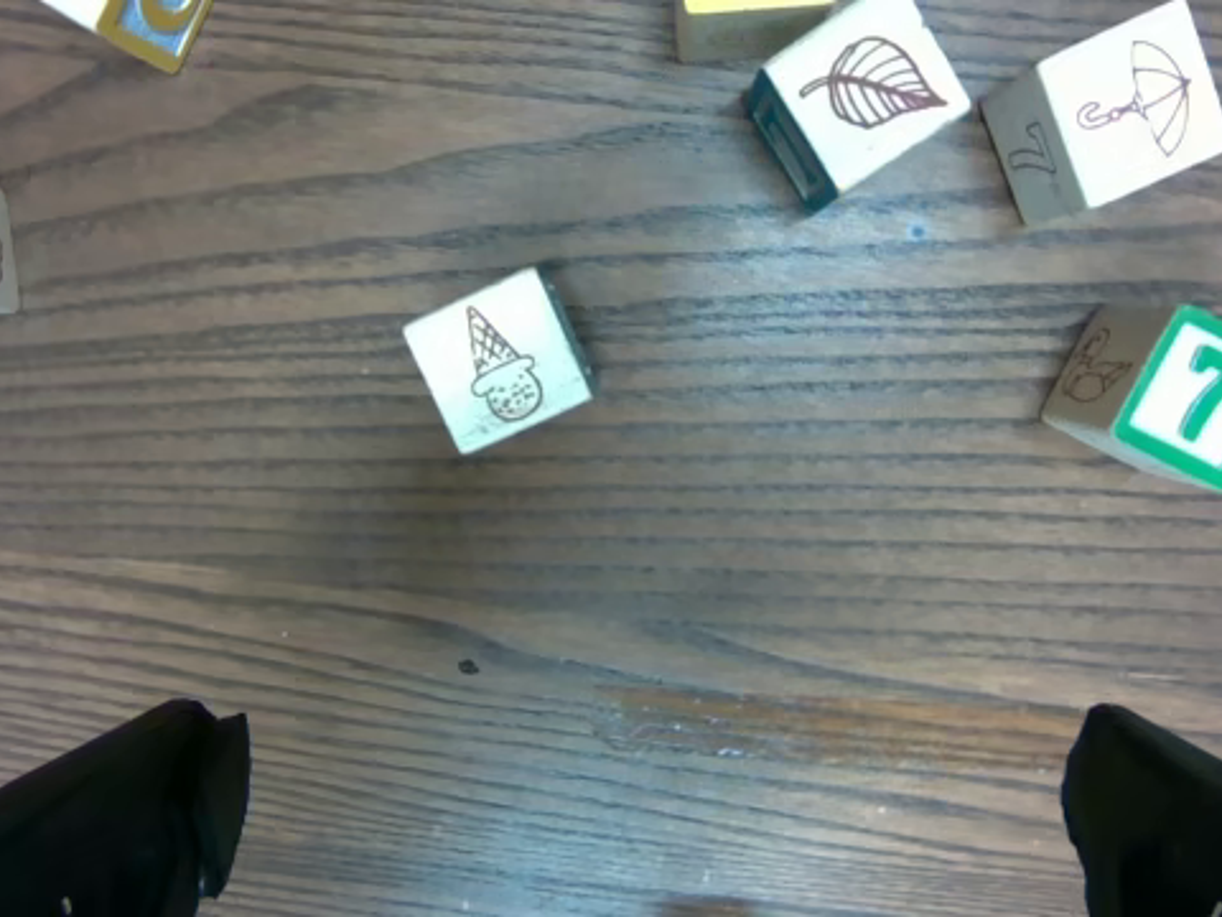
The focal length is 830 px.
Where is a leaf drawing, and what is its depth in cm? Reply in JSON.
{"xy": [879, 87], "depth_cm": 15.8}
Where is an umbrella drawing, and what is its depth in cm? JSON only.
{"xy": [1157, 103], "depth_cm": 15.8}
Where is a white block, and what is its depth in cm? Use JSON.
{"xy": [1106, 123], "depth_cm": 15.9}
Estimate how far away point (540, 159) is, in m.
0.192
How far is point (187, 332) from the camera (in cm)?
20.0
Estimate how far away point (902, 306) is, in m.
0.195
